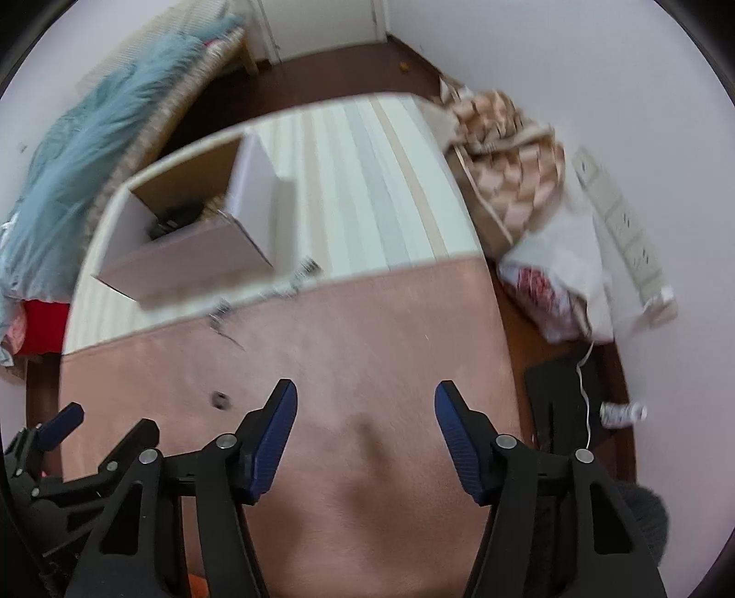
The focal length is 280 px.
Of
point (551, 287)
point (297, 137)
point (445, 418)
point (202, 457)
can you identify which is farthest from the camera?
point (551, 287)

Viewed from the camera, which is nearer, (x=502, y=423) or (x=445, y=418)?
(x=445, y=418)

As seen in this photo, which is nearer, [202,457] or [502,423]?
[202,457]

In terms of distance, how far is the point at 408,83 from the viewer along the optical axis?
1101mm

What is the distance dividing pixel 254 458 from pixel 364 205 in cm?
22.9

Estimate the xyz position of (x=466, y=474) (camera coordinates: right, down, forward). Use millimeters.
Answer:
(31, 50, 74)

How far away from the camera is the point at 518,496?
0.051 meters

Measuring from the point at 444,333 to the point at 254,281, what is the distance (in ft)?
0.529

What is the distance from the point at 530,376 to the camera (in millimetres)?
573

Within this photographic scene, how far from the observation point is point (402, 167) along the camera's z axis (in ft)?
0.856

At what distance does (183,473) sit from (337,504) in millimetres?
137

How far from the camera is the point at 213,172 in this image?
0.244 meters

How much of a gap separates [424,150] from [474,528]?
350mm

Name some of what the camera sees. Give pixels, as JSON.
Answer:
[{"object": "ring", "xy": [221, 399]}]

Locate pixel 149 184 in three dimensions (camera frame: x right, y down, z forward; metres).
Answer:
(-0.246, -0.146, 0.227)

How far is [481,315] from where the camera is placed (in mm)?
200

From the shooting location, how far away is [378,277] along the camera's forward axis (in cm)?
21.9

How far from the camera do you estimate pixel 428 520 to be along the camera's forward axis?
0.152 meters
